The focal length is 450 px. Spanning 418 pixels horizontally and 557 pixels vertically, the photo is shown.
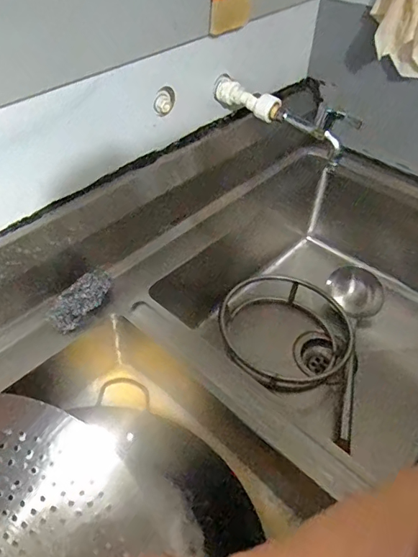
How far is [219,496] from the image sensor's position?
626 mm

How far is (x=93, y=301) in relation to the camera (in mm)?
637

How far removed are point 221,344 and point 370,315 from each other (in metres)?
0.338

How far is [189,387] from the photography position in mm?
661

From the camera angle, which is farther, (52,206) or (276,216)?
(276,216)

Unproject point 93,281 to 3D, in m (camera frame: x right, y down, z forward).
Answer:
(-0.166, 0.003, 0.639)

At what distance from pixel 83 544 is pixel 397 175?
2.997ft

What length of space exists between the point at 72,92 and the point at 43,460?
1.559ft

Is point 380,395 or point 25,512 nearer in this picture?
point 25,512

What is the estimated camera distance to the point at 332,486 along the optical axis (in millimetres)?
513

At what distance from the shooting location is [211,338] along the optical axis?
840mm

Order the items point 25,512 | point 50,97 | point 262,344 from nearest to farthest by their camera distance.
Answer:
point 25,512
point 50,97
point 262,344

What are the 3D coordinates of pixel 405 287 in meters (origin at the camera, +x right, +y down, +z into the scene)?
(0.436, 0.016, 1.052)

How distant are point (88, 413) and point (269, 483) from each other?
0.872 feet

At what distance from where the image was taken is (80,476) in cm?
51.2

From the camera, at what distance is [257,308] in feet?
3.058

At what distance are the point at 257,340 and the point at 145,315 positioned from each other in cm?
33.3

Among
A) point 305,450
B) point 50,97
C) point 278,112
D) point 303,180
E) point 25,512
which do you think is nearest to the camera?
point 25,512

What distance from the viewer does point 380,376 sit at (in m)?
0.966

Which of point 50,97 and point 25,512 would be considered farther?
point 50,97

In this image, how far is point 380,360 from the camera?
0.958 meters

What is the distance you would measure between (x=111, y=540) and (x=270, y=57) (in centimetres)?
94.7

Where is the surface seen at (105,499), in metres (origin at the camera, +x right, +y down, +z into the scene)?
(-0.114, 0.239, 0.505)
